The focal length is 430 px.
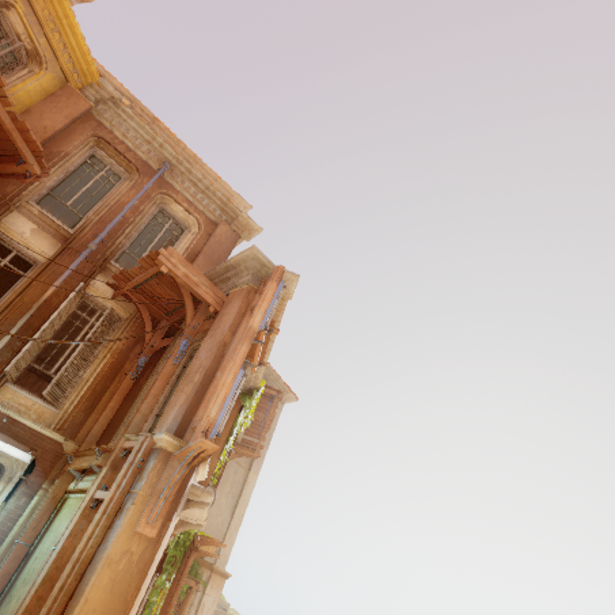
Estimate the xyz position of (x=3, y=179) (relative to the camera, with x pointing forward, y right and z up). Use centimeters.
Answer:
(1020, -707, 294)

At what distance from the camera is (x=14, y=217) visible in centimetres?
1023

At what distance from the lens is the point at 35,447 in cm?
881

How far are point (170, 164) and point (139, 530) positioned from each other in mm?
10412

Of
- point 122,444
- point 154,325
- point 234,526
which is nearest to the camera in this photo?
point 122,444

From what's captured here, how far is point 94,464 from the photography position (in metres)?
7.88

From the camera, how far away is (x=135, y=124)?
42.3 ft

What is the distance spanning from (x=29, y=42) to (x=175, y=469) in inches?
430

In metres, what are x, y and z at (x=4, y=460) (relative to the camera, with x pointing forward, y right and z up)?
(8.70, -6.02, -3.03)

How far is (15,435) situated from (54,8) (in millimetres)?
10191

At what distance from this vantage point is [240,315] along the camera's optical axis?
939 cm

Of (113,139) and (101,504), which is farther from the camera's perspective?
(113,139)

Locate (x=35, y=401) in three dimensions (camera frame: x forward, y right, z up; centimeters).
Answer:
(940, -584, -201)

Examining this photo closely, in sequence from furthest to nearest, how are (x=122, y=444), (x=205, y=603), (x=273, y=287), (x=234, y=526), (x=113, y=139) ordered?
(x=234, y=526) > (x=205, y=603) > (x=113, y=139) > (x=273, y=287) > (x=122, y=444)

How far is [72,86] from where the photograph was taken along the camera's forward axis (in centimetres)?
1198

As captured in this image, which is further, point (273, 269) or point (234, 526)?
point (234, 526)

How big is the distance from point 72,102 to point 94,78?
0.98m

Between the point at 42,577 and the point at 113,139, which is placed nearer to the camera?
the point at 42,577

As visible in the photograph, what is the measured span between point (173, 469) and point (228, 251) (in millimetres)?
8030

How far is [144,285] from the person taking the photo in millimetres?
10742

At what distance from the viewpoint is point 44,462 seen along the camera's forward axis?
8821 millimetres

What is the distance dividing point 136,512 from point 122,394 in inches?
155

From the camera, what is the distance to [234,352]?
8059 mm
